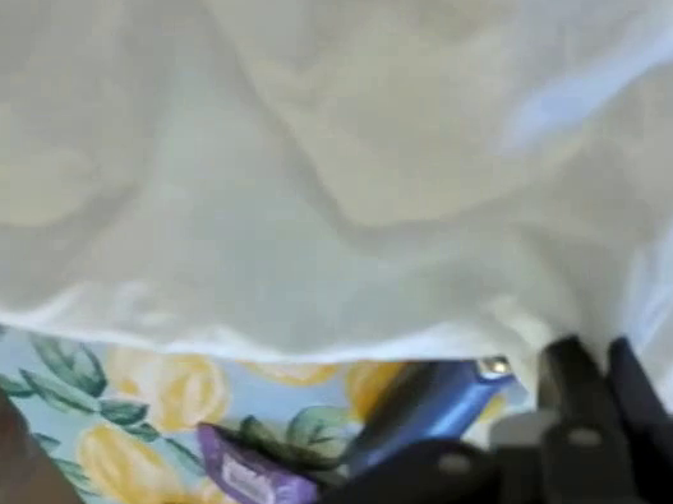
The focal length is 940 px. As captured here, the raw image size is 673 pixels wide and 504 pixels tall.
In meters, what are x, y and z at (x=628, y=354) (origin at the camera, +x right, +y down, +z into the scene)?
(0.045, 0.016, 0.141)

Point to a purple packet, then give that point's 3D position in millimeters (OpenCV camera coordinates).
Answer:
(253, 476), at (-42, 115, 480)

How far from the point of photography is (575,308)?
0.14 metres

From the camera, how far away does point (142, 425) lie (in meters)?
0.51

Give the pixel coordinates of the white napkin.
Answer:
[318,125]

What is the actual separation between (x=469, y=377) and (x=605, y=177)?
0.715 feet

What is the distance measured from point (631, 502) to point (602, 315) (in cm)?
4.5

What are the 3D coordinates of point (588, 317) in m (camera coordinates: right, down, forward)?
(0.039, 0.010, 0.142)

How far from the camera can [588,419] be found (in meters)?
0.13

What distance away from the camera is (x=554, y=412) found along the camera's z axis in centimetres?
13.8

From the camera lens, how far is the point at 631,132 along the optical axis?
0.461 ft

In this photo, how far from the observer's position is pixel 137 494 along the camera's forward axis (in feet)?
1.85

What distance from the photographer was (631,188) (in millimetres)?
140

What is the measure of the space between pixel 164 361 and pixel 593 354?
1.107 ft

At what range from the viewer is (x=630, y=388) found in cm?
14.0
